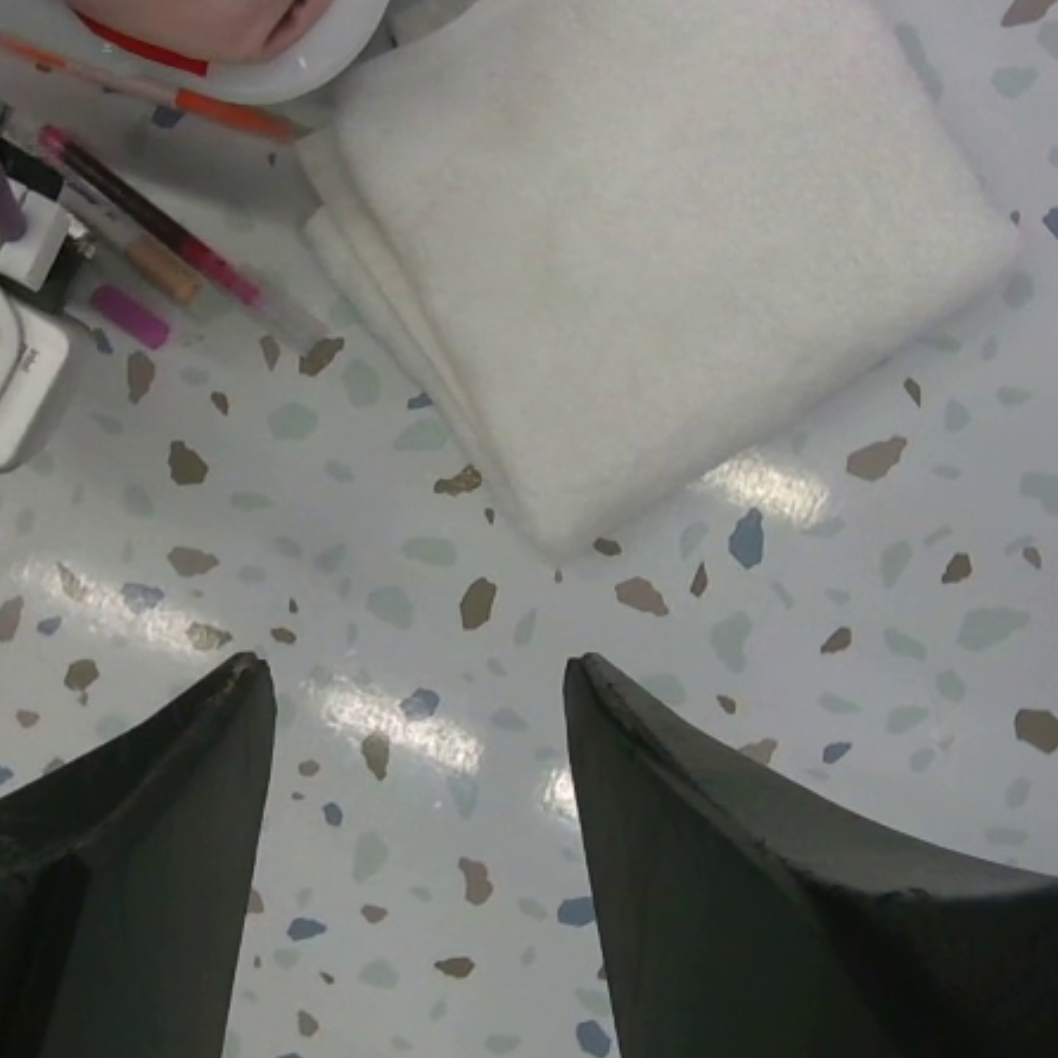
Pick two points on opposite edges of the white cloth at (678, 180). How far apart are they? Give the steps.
Physical size ≈ 19.1 cm
Edge pixels: (399, 357), (896, 43)
Apparent size = √((896 − 399)² + (357 − 43)²) = 588 px
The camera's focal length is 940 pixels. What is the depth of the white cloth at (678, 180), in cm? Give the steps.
Distance = focal length × physical size / apparent size = 940 × 19.1 / 588 = 30.5 cm
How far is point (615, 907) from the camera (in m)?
0.113
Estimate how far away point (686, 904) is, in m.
0.084
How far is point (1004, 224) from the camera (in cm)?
29.4
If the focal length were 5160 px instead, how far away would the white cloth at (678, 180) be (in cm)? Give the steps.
Distance = focal length × physical size / apparent size = 5160 × 19.1 / 588 = 167.6 cm
